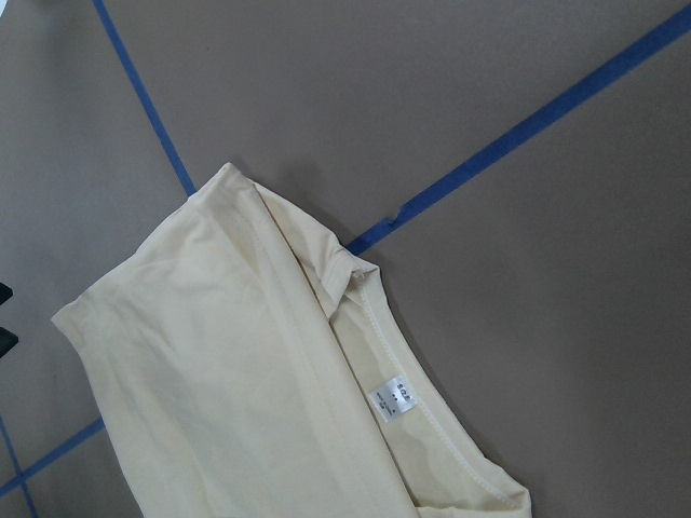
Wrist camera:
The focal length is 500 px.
depth of the spot at pixel (119,248)
A) 5.9 inches
B) 11.9 inches
C) 17.0 inches
D) 8.4 inches

C

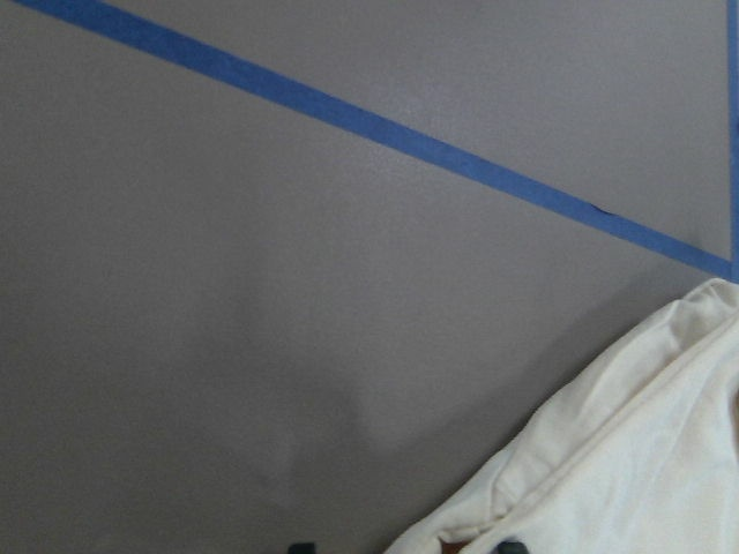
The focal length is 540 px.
depth of the spot at pixel (408,95)
A) 7.6 inches
B) 2.4 inches
C) 4.3 inches

A

